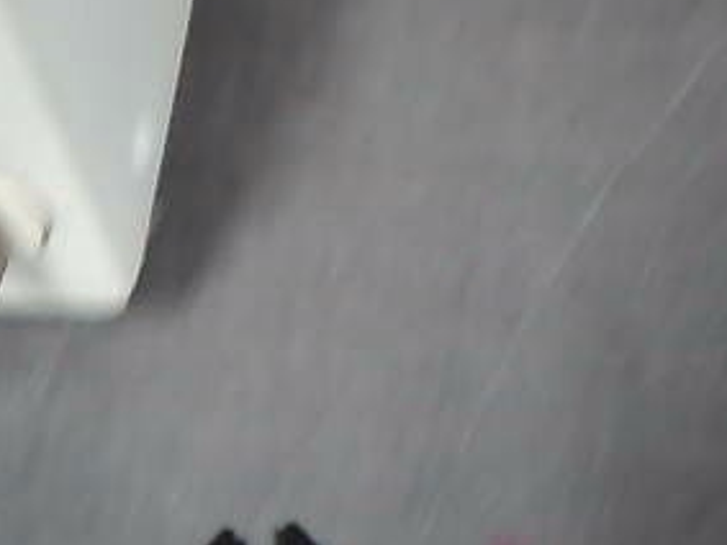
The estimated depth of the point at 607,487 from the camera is 35 cm.
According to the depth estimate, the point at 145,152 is 36 cm from the camera.
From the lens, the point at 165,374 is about 37 cm away.
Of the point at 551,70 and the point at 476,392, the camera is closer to the point at 476,392.
